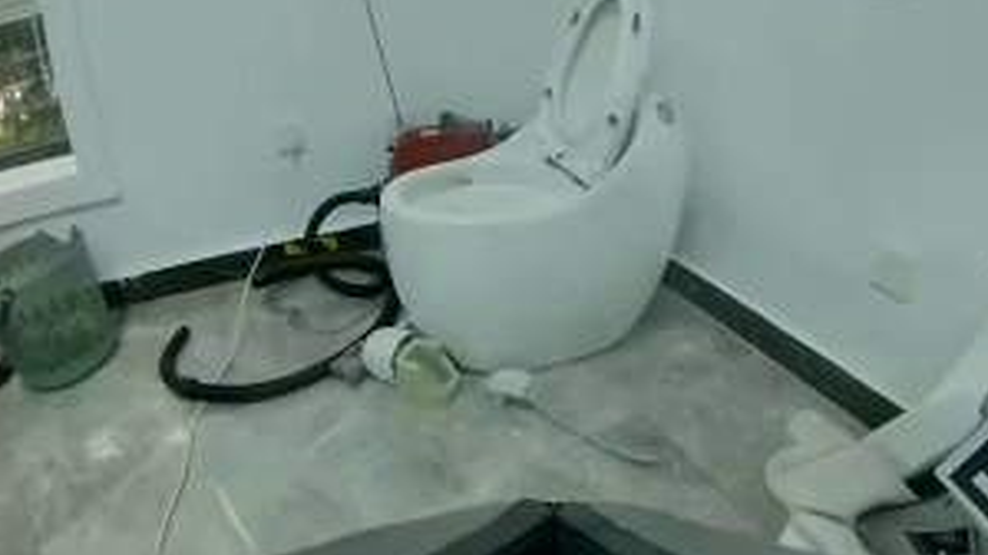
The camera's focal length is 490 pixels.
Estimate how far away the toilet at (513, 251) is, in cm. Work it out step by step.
Actual size ≈ 69.8 cm
Endpoints: (427, 334), (670, 104)
Size in the image = sqrt((670 - 427)^2 + (334 - 104)^2) = 335 px
Depth = focal length * actual size / size in the image = 490 * 69.8 / 335 = 102.1 cm
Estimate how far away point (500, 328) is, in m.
1.018
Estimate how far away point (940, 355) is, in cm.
82.5
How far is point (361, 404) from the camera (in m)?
1.025
